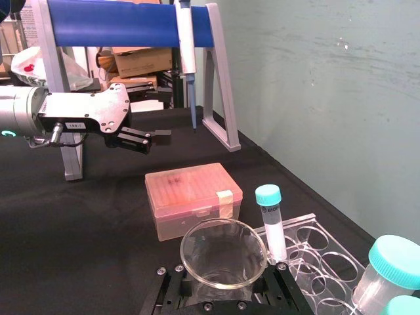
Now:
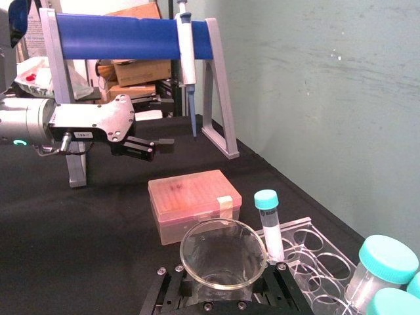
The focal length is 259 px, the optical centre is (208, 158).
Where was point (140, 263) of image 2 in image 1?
[135, 260]
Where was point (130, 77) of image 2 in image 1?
[130, 68]
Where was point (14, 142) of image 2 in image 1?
[3, 133]
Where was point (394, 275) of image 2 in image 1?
[407, 279]
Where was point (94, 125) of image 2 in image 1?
[86, 115]
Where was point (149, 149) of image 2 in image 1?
[145, 141]
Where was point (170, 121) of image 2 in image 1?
[170, 113]
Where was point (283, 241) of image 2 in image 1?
[286, 238]
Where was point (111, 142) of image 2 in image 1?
[104, 133]
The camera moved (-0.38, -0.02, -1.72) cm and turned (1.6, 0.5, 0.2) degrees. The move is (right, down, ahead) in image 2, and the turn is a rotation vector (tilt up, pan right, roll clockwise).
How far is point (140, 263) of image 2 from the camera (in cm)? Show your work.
In image 1: (135, 260)
Lens distortion: small
Corrected for the turn = (135, 260) rotated by (-1.6, -0.5, -0.2) degrees = (132, 269)
Shift in x = 132 - 140 = -8 px, too small to triangulate
Depth by eye ~ 31.6 cm
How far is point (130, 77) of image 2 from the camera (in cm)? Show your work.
In image 1: (130, 68)
Lens distortion: small
Corrected for the turn = (130, 68) rotated by (-1.6, -0.5, -0.2) degrees = (128, 76)
Shift in x = 128 - 130 = -2 px, too small to triangulate
Depth by eye ~ 170.8 cm
